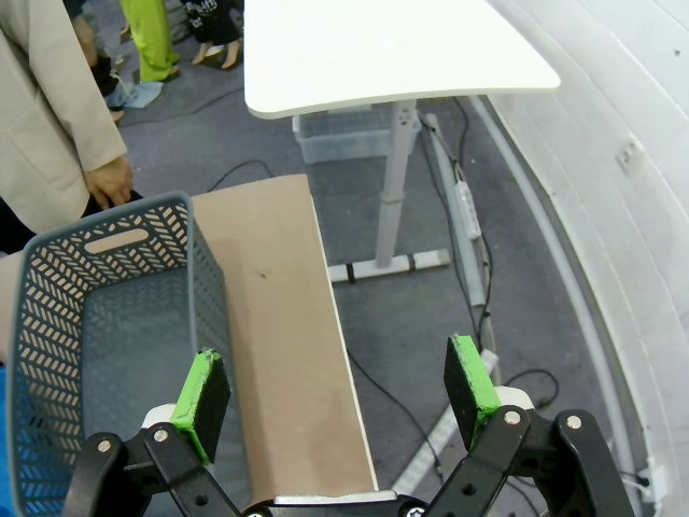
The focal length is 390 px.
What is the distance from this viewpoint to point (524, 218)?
5.023 feet

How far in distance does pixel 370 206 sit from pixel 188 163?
34.13 inches

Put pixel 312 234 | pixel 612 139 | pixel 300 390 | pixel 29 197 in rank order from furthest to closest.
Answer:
pixel 612 139 > pixel 29 197 > pixel 312 234 > pixel 300 390

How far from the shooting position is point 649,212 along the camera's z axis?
3.040ft

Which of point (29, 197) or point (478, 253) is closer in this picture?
point (29, 197)

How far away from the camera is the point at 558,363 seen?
4.108 ft

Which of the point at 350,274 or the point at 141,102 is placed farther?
the point at 141,102

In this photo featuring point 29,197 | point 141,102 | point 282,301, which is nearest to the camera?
point 282,301

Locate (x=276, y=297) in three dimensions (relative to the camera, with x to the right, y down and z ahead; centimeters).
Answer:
(-7.7, 3.4, 43.5)

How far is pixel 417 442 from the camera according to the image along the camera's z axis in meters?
1.14

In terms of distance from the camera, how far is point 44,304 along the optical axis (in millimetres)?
350

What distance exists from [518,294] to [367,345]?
23.60 inches

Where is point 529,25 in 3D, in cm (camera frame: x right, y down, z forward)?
(73.7, -96.6, 123.9)

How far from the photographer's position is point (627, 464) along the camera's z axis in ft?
3.37

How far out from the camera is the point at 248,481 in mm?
334

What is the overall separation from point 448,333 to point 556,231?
0.67 meters

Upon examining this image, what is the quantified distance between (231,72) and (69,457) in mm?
2150

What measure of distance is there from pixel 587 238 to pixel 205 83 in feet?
6.74

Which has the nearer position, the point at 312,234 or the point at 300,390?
the point at 300,390

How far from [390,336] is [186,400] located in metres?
1.24

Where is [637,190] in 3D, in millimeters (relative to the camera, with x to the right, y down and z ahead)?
(904, -238, 958)

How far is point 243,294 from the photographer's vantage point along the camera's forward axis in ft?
1.44

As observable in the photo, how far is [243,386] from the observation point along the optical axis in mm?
393
